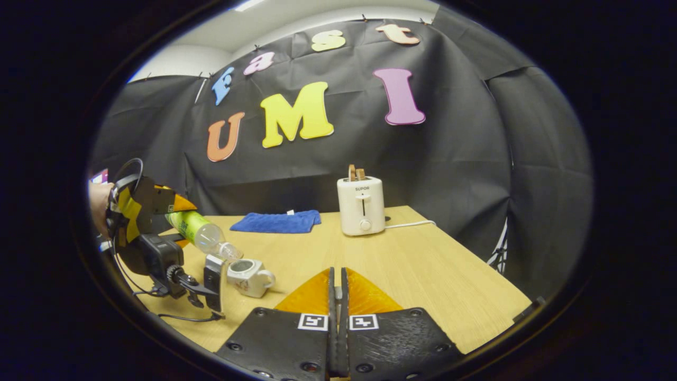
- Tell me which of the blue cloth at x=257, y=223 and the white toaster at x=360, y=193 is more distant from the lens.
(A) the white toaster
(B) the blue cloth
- (B) the blue cloth
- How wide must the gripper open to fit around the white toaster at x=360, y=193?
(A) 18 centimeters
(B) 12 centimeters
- (B) 12 centimeters
